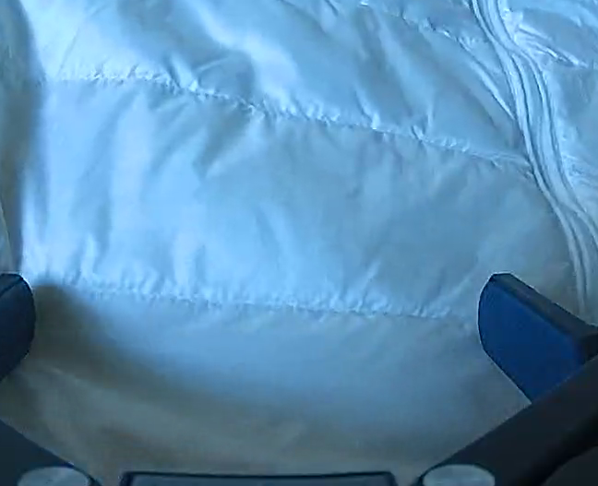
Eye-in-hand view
1. Estimate the true distance between the spot at pixel (496, 466) and the white puffer jacket at (221, 57).
about 151 mm
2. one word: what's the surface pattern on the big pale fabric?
Quilted
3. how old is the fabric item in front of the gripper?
Can't tell its age from a photo.
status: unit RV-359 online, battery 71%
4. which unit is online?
RV-359
5. What's the camera's distance to the white puffer jacket at (221, 57)?
about 192 mm
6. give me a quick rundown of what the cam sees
A pale, shiny padded fabric with stitched seams fills most of the view, and it looks bluish in this light. Dark gripper parts show along the bottom, with a blue-tinted finger on each side. Nothing else is clearly visible.
